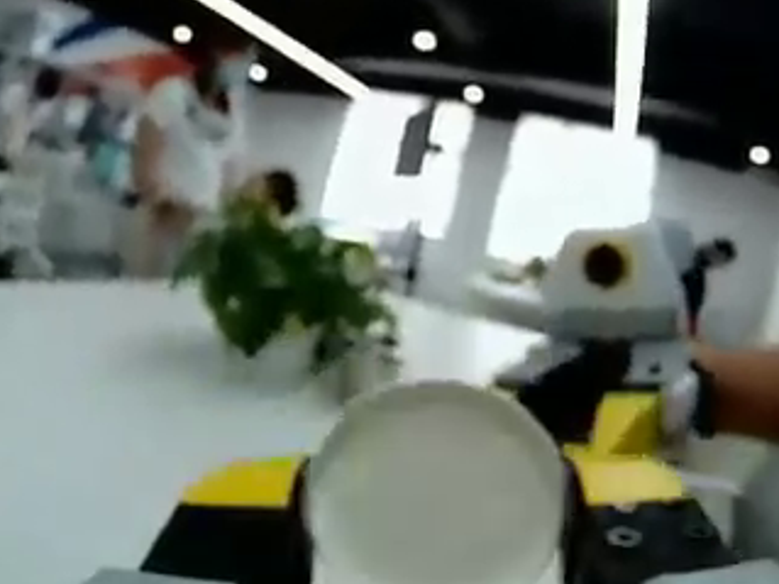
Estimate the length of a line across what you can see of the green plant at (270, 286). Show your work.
Real size ≈ 39.8 cm
Endpoints: (186, 251), (393, 337)
Size in pixels = √((393 − 186)² + (337 − 251)²) = 224 px
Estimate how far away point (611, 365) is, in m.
0.25
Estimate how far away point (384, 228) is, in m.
6.19
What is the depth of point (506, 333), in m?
1.92
